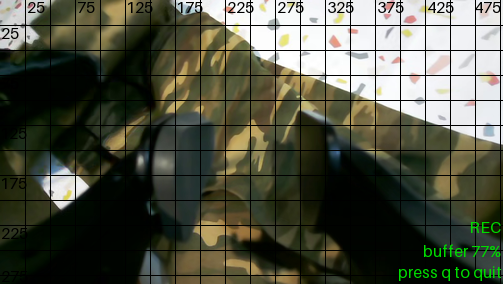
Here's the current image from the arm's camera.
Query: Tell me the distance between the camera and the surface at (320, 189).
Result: 8.7 centimetres.
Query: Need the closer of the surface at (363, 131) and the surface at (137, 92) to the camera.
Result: The surface at (363, 131).
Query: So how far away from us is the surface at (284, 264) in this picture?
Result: 20.7 centimetres.
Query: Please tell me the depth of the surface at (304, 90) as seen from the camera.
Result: 25.0 centimetres.
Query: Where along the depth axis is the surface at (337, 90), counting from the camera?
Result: 24.1 centimetres.
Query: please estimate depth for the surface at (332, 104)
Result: 23.9 centimetres.
